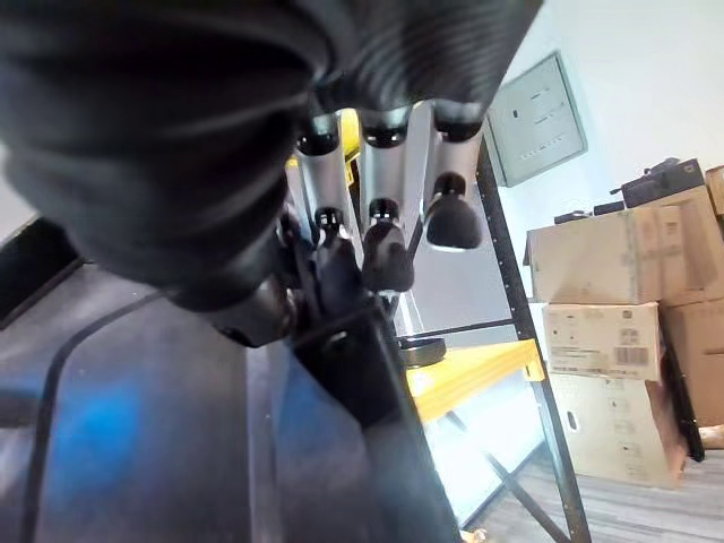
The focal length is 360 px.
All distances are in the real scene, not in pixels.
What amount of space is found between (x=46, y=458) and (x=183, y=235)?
0.410 ft

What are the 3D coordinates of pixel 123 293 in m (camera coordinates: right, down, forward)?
(-0.093, 0.002, 0.151)

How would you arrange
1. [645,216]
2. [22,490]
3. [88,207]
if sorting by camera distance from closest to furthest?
[88,207], [22,490], [645,216]

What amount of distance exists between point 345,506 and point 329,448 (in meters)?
0.01

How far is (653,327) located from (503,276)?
2.029ft

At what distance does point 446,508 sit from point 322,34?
105 millimetres

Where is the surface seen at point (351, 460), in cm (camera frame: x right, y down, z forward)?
(0.1, 4.4, 9.2)

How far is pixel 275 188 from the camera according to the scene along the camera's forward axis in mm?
70

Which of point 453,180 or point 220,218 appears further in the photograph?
point 453,180

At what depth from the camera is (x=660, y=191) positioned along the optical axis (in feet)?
4.07

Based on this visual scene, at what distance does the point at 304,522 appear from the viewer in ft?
0.30

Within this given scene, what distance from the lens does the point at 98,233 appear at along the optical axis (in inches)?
2.38

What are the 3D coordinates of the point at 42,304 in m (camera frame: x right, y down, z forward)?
(-0.148, 0.008, 0.174)

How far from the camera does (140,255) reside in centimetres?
6.3

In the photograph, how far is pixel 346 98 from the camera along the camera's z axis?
0.289 ft

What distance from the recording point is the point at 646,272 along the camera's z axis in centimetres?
109.1

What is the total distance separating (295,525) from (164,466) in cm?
4.4

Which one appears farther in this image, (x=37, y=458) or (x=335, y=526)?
(x=37, y=458)

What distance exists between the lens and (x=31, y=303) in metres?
0.18

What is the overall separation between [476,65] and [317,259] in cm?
6.7

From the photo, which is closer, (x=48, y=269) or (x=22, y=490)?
(x=22, y=490)

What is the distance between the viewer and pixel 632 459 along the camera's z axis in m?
1.05

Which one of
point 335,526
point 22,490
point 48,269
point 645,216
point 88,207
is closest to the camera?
point 88,207
